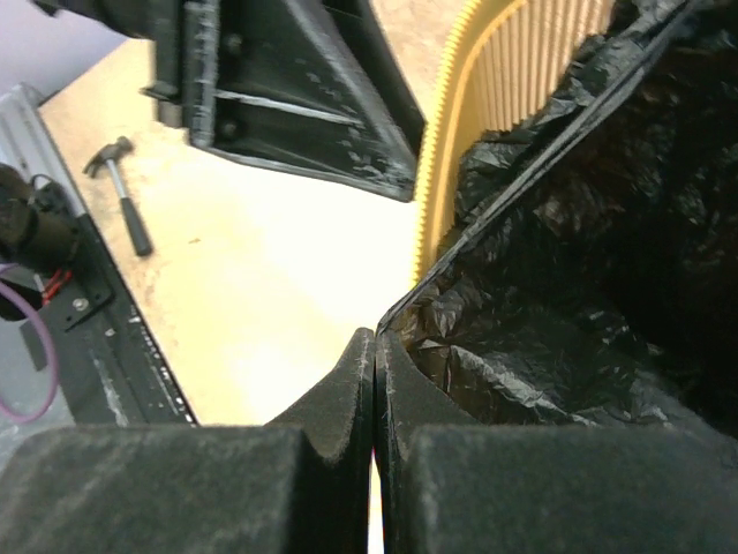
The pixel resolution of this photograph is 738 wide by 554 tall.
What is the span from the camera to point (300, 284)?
20.38 inches

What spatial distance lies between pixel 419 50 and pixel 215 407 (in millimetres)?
450

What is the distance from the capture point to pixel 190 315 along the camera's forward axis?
1.762 ft

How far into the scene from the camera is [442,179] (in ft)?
0.627

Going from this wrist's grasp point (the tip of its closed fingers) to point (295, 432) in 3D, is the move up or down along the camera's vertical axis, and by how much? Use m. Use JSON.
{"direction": "up", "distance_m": 0.017}

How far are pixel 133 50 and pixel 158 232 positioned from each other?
11.73 inches

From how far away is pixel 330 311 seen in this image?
50.0 cm

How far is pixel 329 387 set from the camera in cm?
9.6

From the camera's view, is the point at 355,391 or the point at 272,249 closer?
the point at 355,391

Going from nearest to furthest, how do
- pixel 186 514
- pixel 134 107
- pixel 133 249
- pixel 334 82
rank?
pixel 186 514 < pixel 334 82 < pixel 133 249 < pixel 134 107

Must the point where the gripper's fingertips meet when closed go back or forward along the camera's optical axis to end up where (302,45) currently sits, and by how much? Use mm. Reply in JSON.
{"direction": "forward", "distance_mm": 20}

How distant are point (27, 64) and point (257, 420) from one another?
60.9 cm

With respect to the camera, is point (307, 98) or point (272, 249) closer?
point (307, 98)

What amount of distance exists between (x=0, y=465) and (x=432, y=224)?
57.7 cm

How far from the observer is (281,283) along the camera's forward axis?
52.3 cm

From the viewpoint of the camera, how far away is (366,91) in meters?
0.175

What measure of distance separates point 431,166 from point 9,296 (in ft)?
1.614

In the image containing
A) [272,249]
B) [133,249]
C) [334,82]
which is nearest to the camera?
[334,82]

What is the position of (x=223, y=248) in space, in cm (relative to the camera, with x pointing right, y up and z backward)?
(-16.0, 3.1, -55.5)

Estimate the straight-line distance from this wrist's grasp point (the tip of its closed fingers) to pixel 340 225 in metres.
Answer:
0.391

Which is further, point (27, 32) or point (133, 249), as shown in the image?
point (27, 32)

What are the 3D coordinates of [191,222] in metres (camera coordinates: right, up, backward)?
(-0.202, 0.062, -0.577)

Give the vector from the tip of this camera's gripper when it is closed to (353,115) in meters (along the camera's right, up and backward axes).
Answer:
(-0.007, 0.085, -0.031)

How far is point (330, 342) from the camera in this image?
489 millimetres

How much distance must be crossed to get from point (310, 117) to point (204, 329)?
15.45 inches

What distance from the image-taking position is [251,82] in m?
0.180

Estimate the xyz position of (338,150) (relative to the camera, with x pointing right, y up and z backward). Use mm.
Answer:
(-11, 47, -188)
